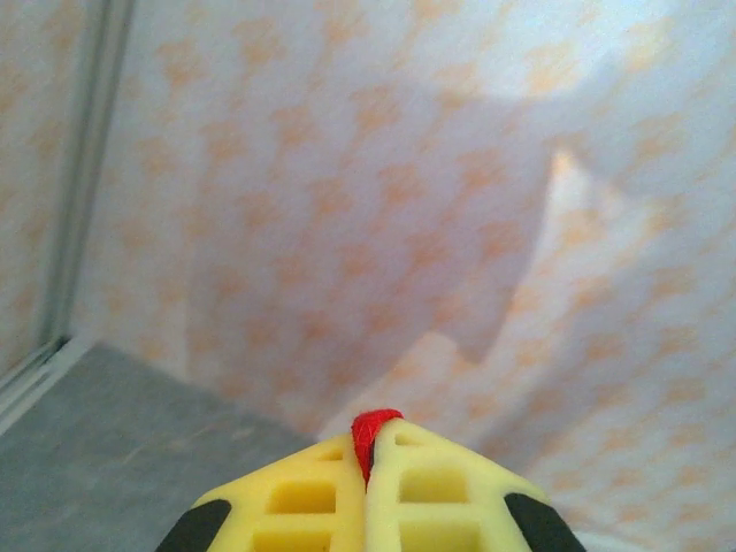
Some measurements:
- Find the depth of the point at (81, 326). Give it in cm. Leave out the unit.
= 71.9
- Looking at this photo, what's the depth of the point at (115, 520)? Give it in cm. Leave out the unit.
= 54.9
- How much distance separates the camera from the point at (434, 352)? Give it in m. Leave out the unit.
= 0.663
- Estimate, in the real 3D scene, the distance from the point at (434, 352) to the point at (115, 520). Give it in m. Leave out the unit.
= 0.463
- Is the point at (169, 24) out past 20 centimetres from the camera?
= Yep
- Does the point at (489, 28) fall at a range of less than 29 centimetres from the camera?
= Nope
